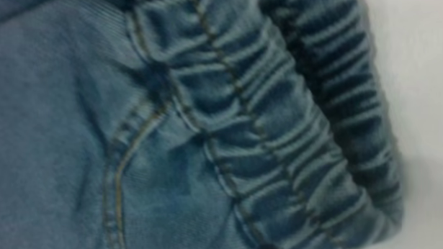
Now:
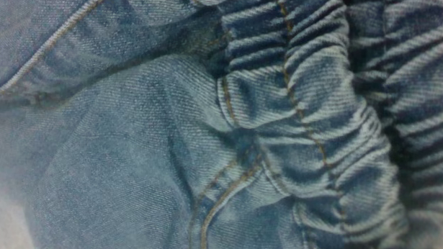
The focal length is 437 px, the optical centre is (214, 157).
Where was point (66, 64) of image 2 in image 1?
out of view
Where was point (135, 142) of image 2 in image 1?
[39, 89]
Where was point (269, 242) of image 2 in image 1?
[184, 182]
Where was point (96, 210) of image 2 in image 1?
[3, 172]
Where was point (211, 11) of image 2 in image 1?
out of view
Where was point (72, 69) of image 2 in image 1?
out of view
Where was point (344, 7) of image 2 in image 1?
out of view
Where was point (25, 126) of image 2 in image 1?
out of view
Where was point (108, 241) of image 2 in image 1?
[18, 205]
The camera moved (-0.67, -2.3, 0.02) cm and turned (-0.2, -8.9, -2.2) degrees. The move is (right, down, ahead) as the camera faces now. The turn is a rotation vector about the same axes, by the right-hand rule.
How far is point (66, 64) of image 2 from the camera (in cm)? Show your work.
Match in image 1: out of view, so can't triangulate
Estimated depth ≈ 19.1 cm
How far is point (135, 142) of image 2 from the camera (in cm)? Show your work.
Match in image 1: (39, 89)
Lens distortion: small
Without the rotation = (39, 89) rotated by (0.2, 8.9, 2.2) degrees = (116, 86)
Disparity in y = 86 - 142 = -56 px
Pixels from centre = 86 - 157 = -71 px
Depth = (focal length · move down - pixels from centre · move ahead) / disparity = (437 · (-2.3) - (-71) · 0.02) / (-56) = (-1005.1 - (-1.42)) / (-56) = -1003.68 / (-56) = 17.9 cm
